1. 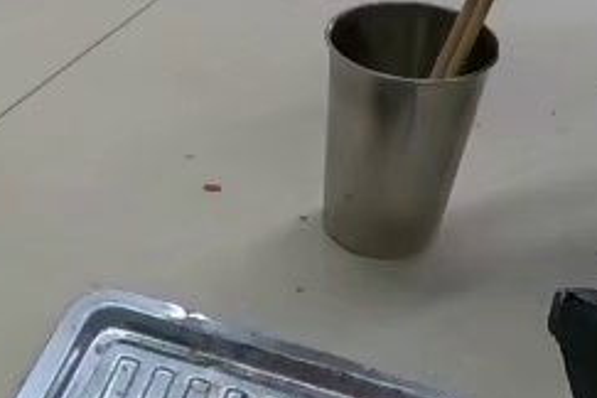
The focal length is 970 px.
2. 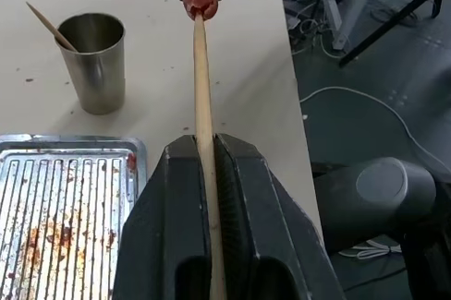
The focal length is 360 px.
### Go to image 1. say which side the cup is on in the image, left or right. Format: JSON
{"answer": "right"}

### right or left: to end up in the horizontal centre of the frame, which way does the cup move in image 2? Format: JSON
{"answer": "right"}

